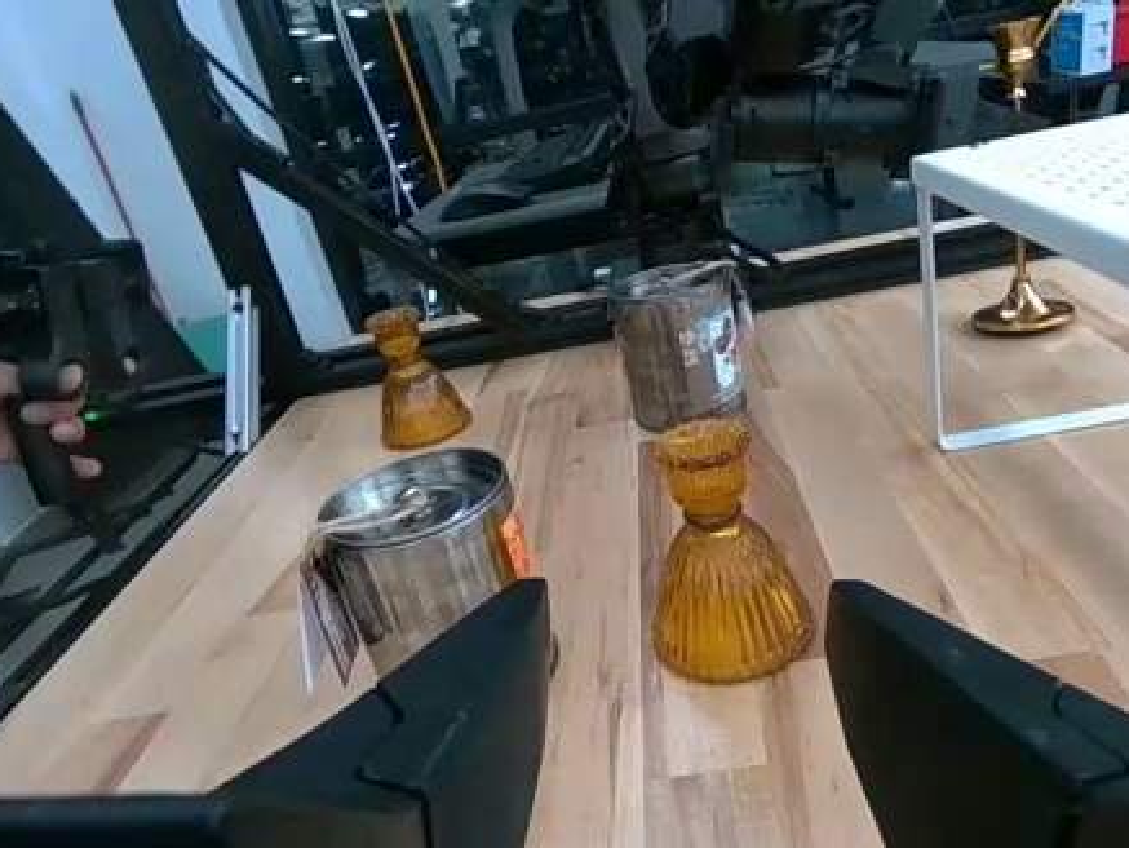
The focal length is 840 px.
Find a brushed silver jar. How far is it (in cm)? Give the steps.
Location: (414, 549)
Endpoints: (339, 599), (507, 483)
Apparent span = sqrt((507 - 339)^2 + (599 - 483)^2) = 204 px
Real span ≈ 7.8 cm
Distance from the camera = focal length * real span / apparent span = 840 * 7.8 / 204 = 32.1 cm
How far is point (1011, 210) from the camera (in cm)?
30.9
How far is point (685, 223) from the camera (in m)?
0.72
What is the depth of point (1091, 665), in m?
0.31
